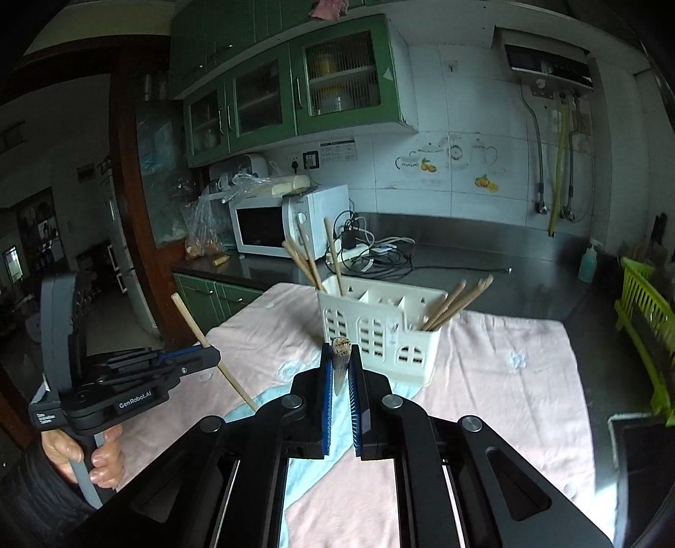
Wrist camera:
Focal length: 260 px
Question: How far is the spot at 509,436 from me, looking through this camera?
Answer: About 10.2 in

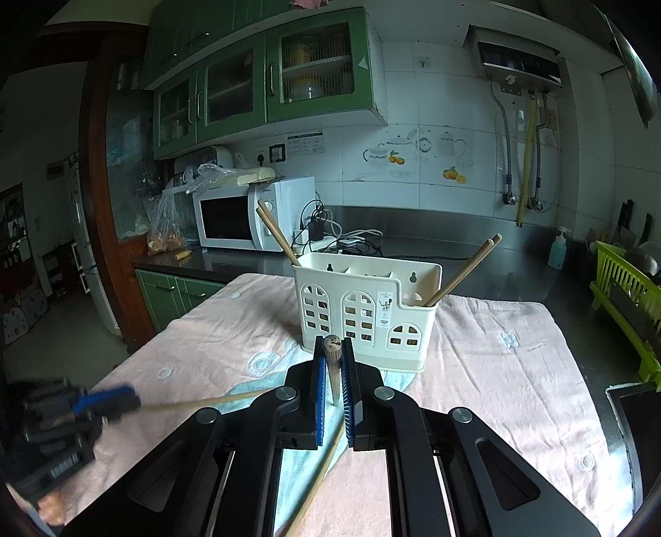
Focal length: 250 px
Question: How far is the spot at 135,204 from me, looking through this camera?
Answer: About 40.3 in

